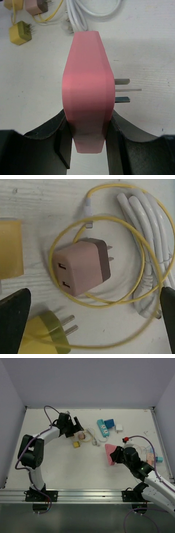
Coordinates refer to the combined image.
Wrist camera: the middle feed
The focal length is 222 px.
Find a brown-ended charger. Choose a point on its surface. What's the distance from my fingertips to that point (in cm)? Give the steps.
Where the fingertips would meet: at (95, 290), depth: about 14.8 cm
Brown-ended charger: at (82, 268), depth: about 19.1 cm
Forward = object depth - fingertip depth = 19.1 - 14.8 = 4.3 cm
Right of the fingertips: about -1.4 cm
Down from the fingertips: about -1.2 cm
Total distance = sqrt(forward^2 + right^2 + down^2) = sqrt(4.3^2 + (-1.4)^2 + (-1.2)^2) = 4.7 cm
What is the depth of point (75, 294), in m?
0.19
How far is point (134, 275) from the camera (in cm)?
27.2
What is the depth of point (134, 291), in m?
0.28
